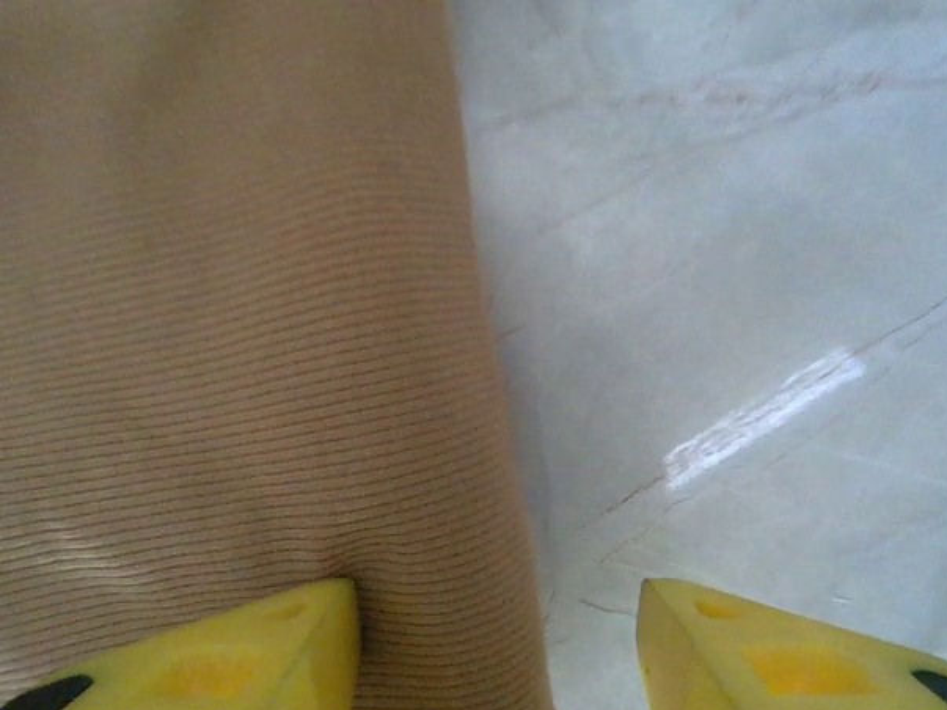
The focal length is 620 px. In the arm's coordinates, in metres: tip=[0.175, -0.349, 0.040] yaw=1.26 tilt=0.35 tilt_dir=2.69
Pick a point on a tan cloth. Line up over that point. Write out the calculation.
Tan cloth: at (253, 404)
Where the gripper would land: (498, 610)
Gap right in the picture ≈ -0.036 m
Gap up in the picture ≈ 0.031 m
Picture right, in the arm's axes = (cos(yaw), sin(yaw)) = (cos(1.26), sin(1.26)) = (0.306, 0.952)
Picture up, in the arm's axes = (-sin(yaw), cos(yaw)) = (-0.952, 0.306)
Move = gap right × picture right + gap up × picture up = -0.036 × (0.306, 0.952) + 0.031 × (-0.952, 0.306) = (-0.041, -0.025) m
New position = tip + move = (0.175, -0.349) + (-0.041, -0.025) = (0.134, -0.374) m
Distance to move = √((-0.041)² + (-0.025)²) = 0.048 m
Lined up before the move (within 0.02 m)? 0.048 ≥ 0.02, so no
